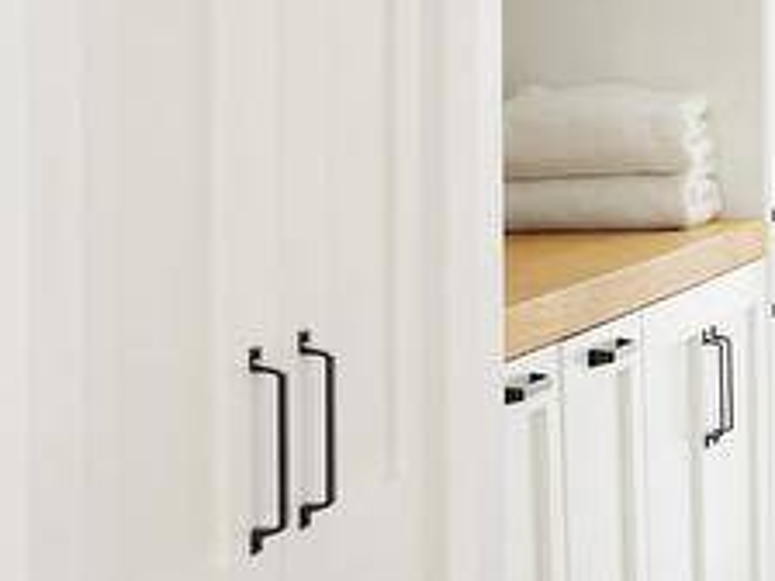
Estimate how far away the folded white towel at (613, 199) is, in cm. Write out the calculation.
Opposite edges: (504, 210), (721, 200)
Real size ~ 29.8 cm
Size in pixels = sqrt((721 - 504)**2 + (210 - 200)**2) = 217 px
Focal length ~ 2990 px
Depth = focal length * real size / size in pixels = 2990 * 29.8 / 217 = 410.6 cm
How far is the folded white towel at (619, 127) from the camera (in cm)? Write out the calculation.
Opposite edges: (503, 136), (710, 131)
Real size ~ 28.4 cm
Size in pixels = sqrt((710 - 503)**2 + (136 - 131)**2) = 207 px
Depth = focal length * real size / size in pixels = 2990 * 28.4 / 207 = 410.2 cm
